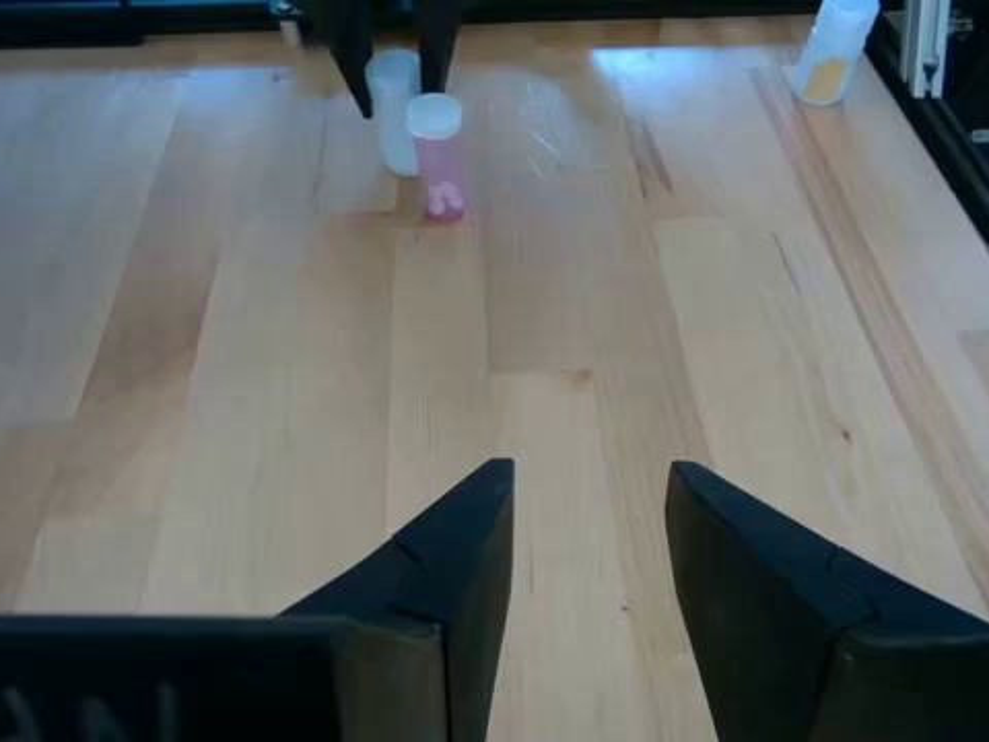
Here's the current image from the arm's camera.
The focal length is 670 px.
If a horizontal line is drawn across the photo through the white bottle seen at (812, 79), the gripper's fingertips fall below it.
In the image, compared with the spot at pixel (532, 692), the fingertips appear higher.
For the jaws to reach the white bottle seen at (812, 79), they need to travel 6.6 inches right, 3.6 inches up and 14.4 inches forward.
